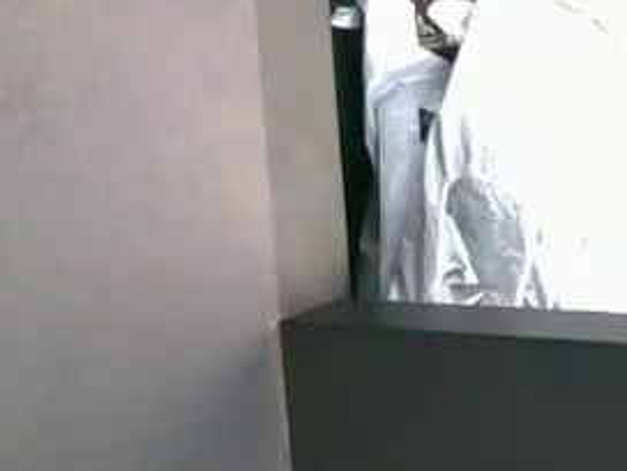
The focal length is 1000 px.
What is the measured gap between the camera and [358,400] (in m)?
0.32

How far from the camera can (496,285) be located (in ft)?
1.18

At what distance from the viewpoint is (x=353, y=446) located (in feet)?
1.07

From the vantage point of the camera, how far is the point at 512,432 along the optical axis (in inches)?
11.33

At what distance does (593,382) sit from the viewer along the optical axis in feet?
0.89

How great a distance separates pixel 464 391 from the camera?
0.30 m
